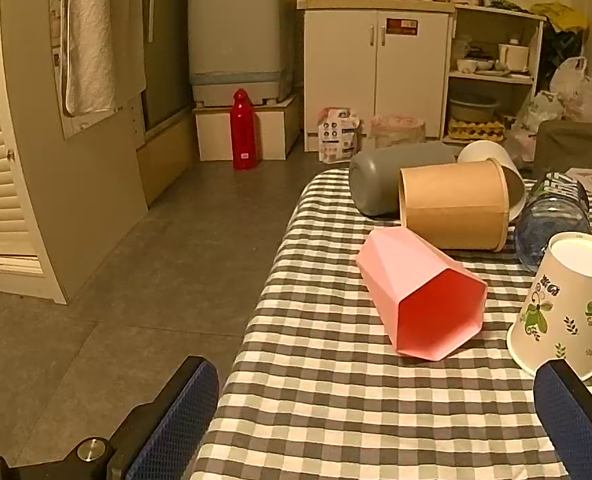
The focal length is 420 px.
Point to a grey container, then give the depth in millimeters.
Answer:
(389, 182), 406 millimeters

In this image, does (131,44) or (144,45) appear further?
(144,45)

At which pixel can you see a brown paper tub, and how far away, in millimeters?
(455,205), 326 millimeters

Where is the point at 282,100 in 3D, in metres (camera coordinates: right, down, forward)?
(-0.085, -0.697, 2.036)

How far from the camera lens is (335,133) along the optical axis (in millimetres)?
1975

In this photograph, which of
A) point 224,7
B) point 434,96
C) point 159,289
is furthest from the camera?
point 434,96

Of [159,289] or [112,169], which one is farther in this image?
[112,169]

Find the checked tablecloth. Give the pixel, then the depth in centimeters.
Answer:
[391,475], 18.7 centimeters

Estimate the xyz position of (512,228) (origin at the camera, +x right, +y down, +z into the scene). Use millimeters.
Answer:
(225, -13, 399)

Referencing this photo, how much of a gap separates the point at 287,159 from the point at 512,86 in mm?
1273

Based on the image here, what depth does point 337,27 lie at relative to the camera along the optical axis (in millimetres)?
1841

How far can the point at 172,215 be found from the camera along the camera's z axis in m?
1.65

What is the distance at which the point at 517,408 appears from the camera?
0.21m

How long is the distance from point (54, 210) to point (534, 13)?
7.545ft

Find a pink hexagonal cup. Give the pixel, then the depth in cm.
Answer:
(426, 297), 23.5 cm

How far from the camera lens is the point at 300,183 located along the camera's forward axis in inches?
73.05

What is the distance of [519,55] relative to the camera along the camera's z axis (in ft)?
6.01

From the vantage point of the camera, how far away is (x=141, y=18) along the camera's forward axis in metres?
1.38

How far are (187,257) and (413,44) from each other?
1.41 metres

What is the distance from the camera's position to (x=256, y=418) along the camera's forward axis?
0.746ft

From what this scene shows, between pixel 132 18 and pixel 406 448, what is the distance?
1587 mm
